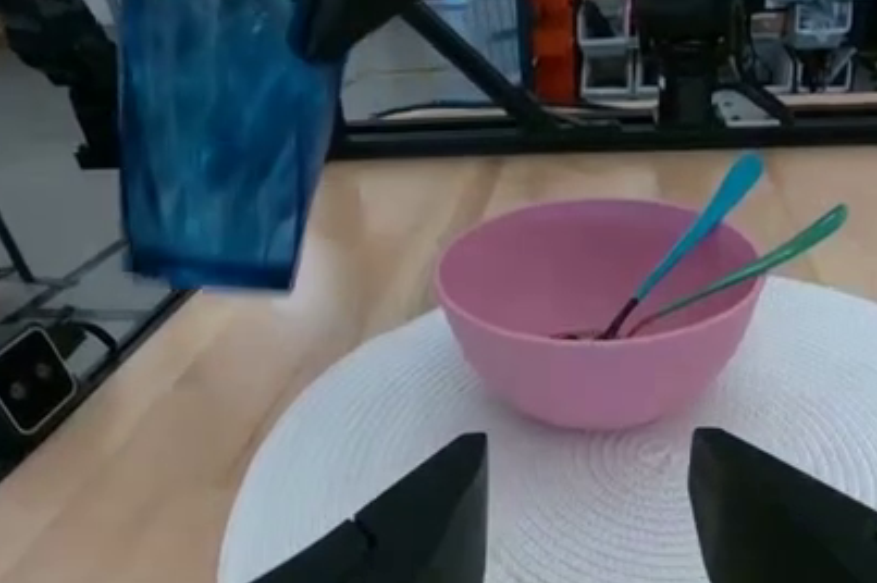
### To withdraw sideways from the teal handle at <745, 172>, should the gripper move to the left or to the right?
Left

### For a robot that picked up the teal handle, which way would it carry it to reach the pink bowl at <547, 268>, left or right in the frame?
Left

### The direction from the teal handle to the pink bowl at <547, 268> in the image: down or up?
Down

